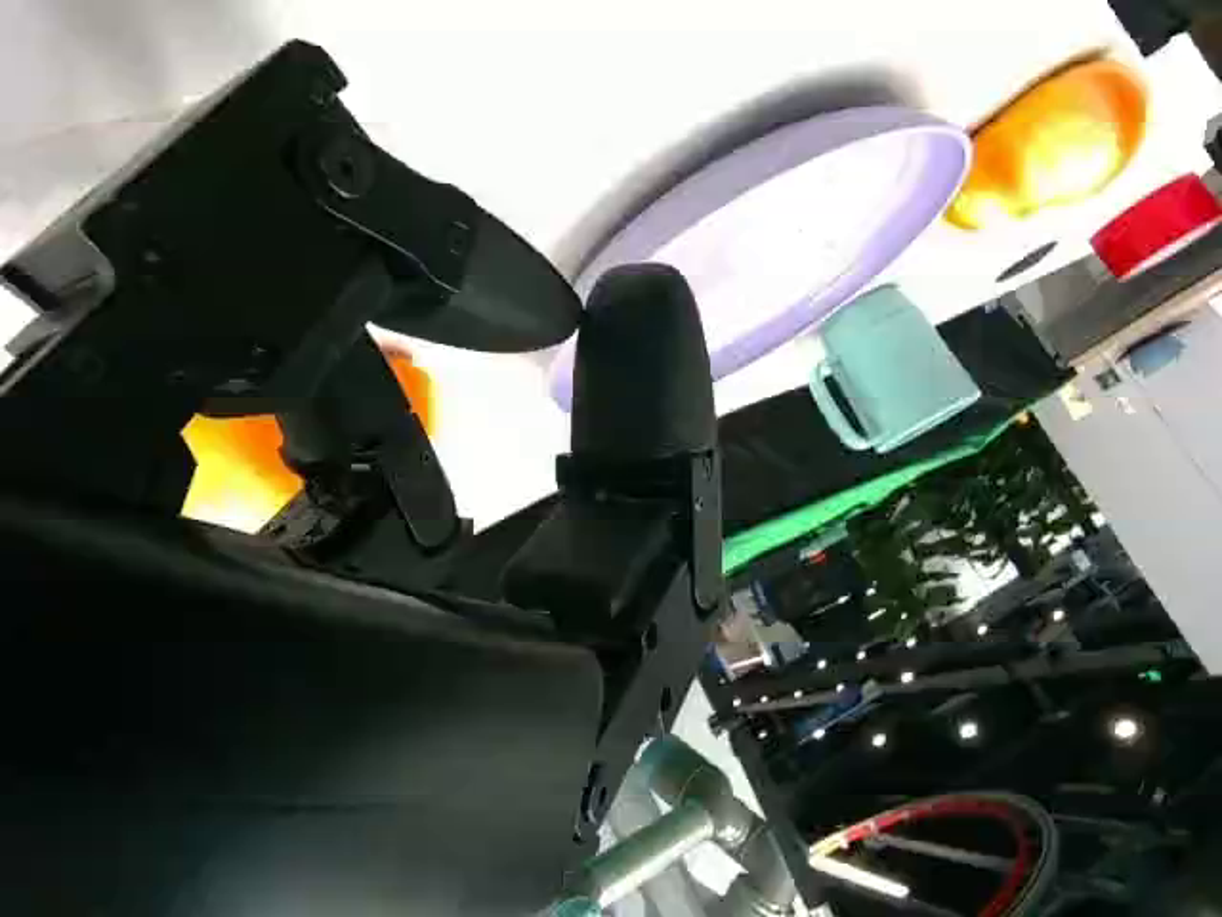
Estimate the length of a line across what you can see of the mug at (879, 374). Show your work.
Actual size ≈ 9.2 cm
Opposite edges: (822, 413), (939, 334)
Size in pixels = √((939 - 822)² + (413 - 334)²) = 141 px
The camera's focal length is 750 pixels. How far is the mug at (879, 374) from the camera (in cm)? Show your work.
Depth = focal length × actual size / size in pixels = 750 × 9.2 / 141 = 48.9 cm
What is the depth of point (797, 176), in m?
0.28
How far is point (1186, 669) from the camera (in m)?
3.69
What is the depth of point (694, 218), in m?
0.23
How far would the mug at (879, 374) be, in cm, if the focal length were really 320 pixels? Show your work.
Depth = focal length × actual size / size in pixels = 320 × 9.2 / 141 = 20.9 cm
